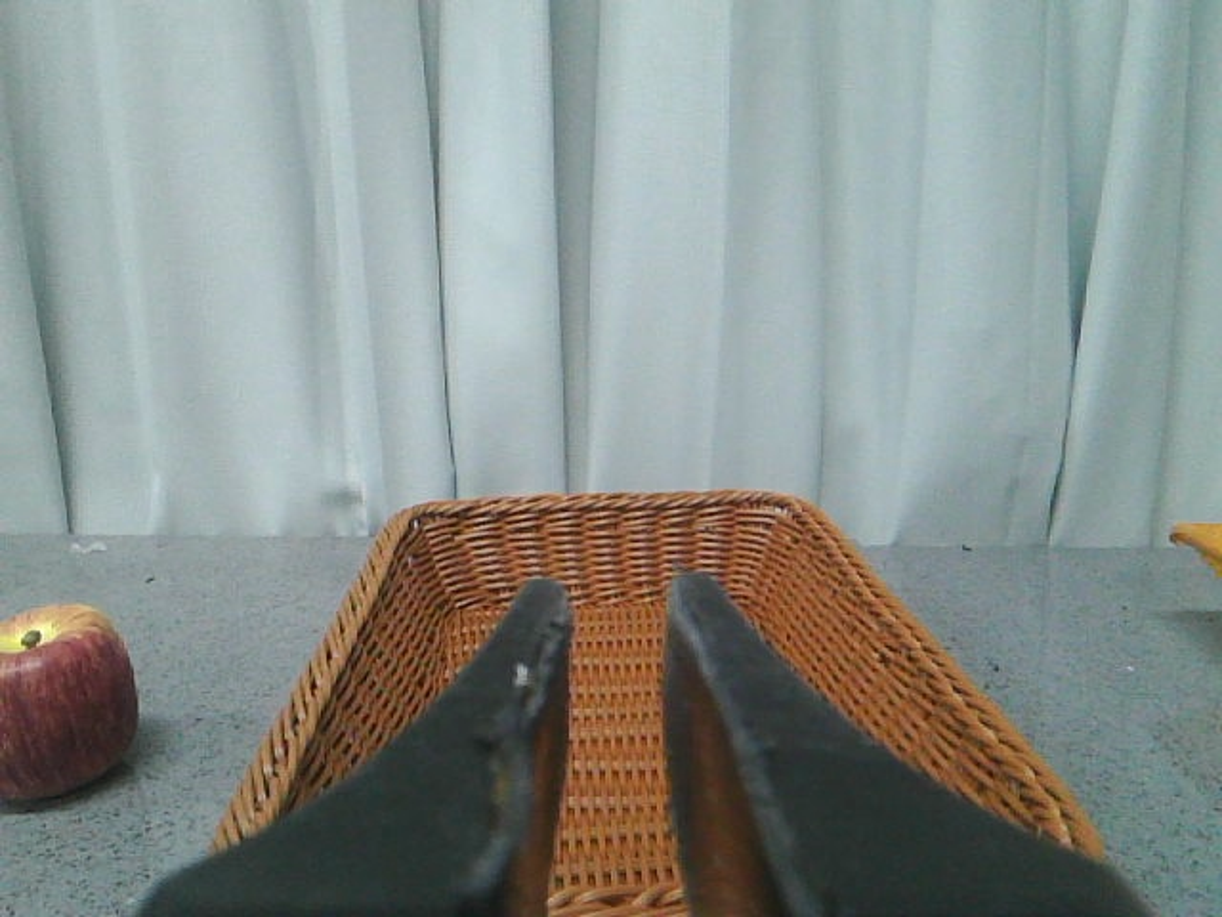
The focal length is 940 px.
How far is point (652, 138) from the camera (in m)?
0.615
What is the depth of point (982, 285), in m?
0.620
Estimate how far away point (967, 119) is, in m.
0.603
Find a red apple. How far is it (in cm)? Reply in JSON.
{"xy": [58, 698], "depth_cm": 36.3}
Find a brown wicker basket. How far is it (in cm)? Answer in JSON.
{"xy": [590, 507], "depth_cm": 54.5}
